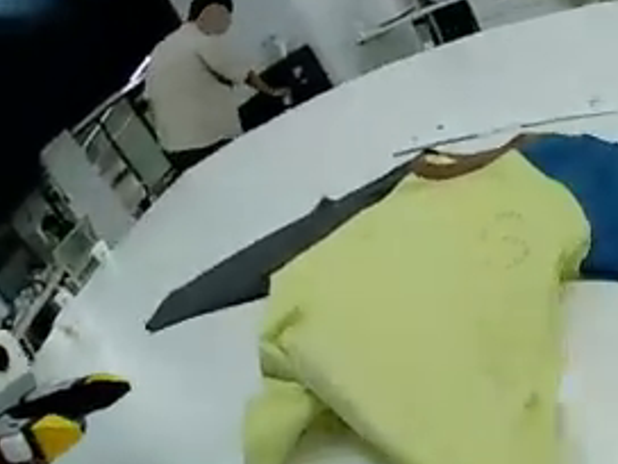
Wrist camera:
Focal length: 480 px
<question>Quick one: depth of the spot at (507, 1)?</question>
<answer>The spot at (507, 1) sits about 2.04m away.</answer>
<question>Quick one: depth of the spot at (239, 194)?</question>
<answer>The spot at (239, 194) sits about 0.96m away.</answer>
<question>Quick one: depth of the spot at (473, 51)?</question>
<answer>The spot at (473, 51) sits about 0.90m away.</answer>
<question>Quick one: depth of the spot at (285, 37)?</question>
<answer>The spot at (285, 37) sits about 2.92m away.</answer>
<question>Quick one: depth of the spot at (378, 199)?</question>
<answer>The spot at (378, 199) sits about 0.51m away.</answer>
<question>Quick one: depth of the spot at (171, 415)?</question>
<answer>The spot at (171, 415) sits about 0.44m away.</answer>
